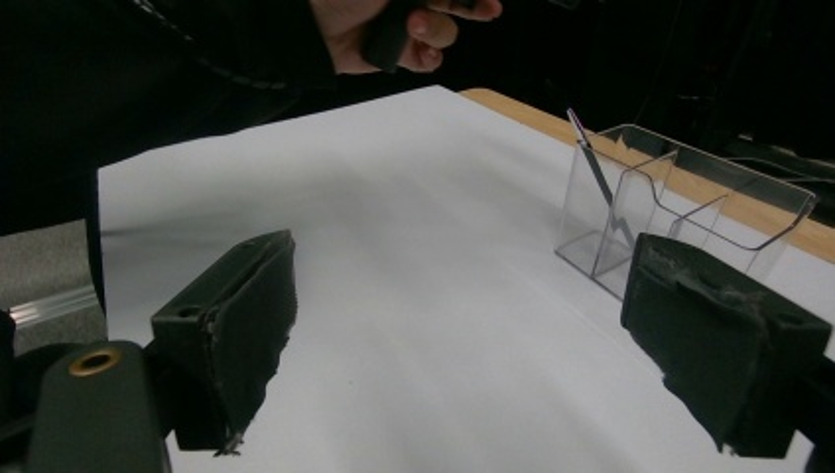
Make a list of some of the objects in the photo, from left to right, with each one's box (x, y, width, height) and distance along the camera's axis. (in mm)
- clear plastic organizer: [555, 124, 260, 176]; 270 mm
- pen: [567, 108, 67, 140]; 295 mm

